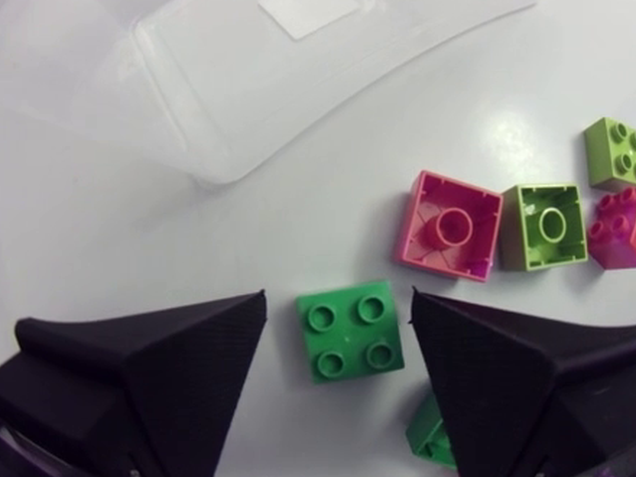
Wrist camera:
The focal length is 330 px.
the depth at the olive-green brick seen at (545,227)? about 0.106m
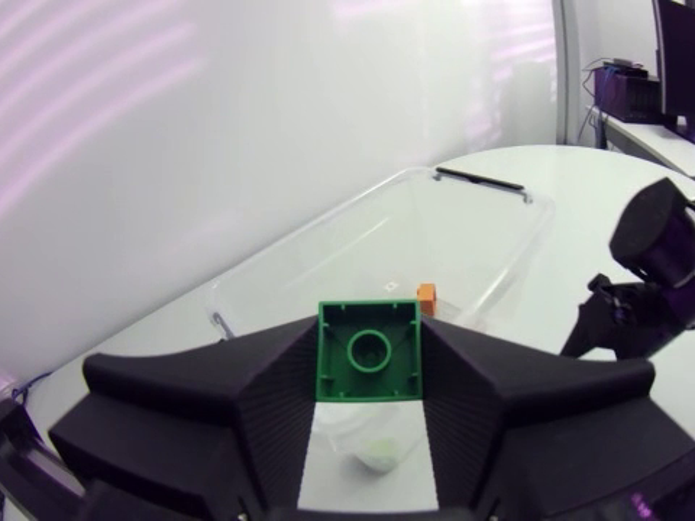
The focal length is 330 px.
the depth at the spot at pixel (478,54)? about 0.756m
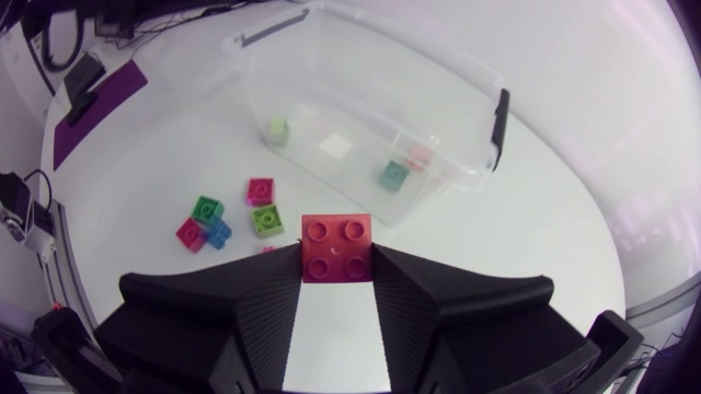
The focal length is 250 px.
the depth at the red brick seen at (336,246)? about 0.101m
